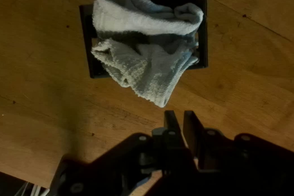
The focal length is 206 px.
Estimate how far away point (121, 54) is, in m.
0.206
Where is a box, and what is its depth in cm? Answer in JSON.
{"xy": [204, 49], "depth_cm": 23.2}
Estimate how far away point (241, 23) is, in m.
0.349
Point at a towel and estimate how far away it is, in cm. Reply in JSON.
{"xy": [153, 70], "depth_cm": 20.2}
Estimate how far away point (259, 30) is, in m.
0.352
